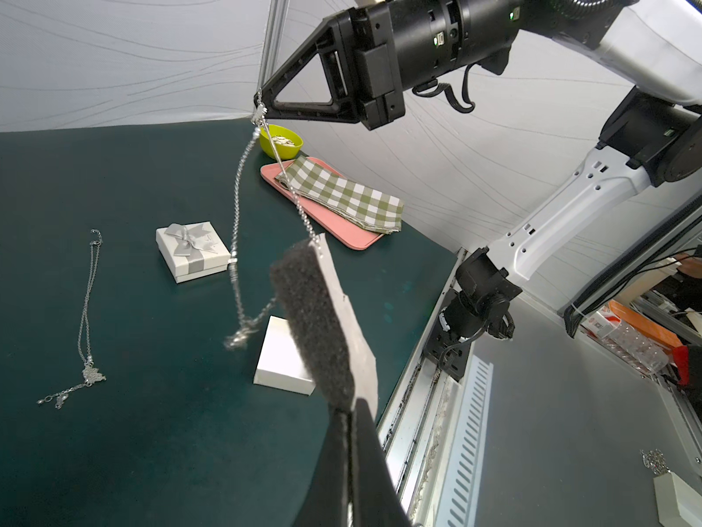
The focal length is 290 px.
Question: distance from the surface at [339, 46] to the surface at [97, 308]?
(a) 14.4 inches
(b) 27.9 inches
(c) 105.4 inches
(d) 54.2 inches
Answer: (a) 14.4 inches

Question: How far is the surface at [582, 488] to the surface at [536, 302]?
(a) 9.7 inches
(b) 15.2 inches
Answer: (b) 15.2 inches

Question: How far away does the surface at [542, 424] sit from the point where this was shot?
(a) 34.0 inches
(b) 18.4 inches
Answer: (b) 18.4 inches

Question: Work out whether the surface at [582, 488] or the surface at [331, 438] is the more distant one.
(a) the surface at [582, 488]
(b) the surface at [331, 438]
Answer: (a) the surface at [582, 488]

